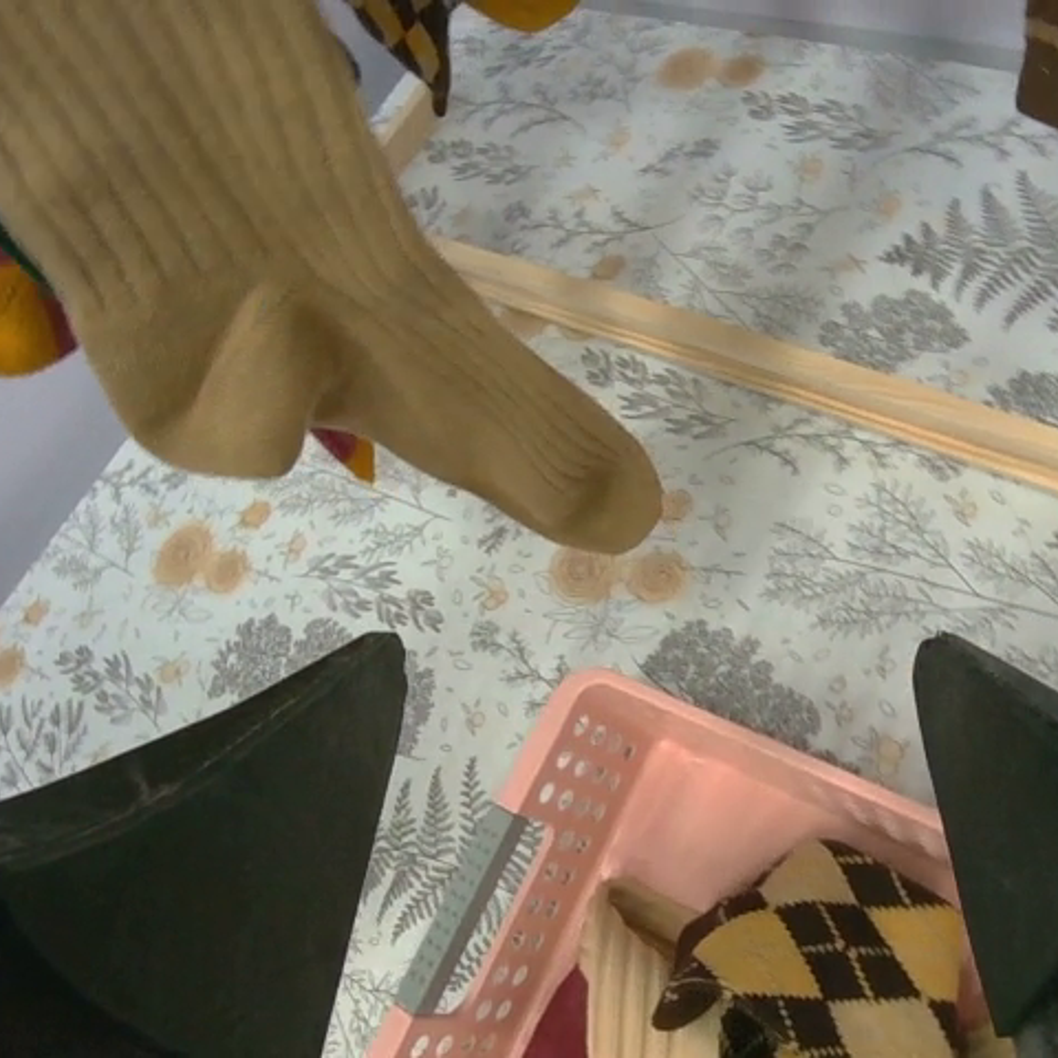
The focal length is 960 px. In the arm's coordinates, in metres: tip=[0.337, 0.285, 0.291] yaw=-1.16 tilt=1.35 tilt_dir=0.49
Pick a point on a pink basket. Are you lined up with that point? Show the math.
Pink basket: at (671, 799)
Going straight down, the gripper lands at: (880, 861)
Offset right in the image ~ -0.095 m
Offset up in the image ~ 0.036 m
Image right, in the arm's axes = (cos(yaw), sin(yaw)) = (cos(-1.16), sin(-1.16)) = (0.399, -0.917)
Image up, in the arm's axes = (-sin(yaw), cos(yaw)) = (0.917, 0.399)
Move = offset right * image right + offset up * image up = -0.095 * (0.399, -0.917) + 0.036 * (0.917, 0.399) = (-0.005, 0.101) m
New position = tip + move = (0.337, 0.285) + (-0.005, 0.101) = (0.332, 0.386) m
Length of the move = sqrt((-0.005)**2 + 0.101**2) = 0.101 m
Lined up (within 0.02 m)? 0.101 >= 0.02, so no
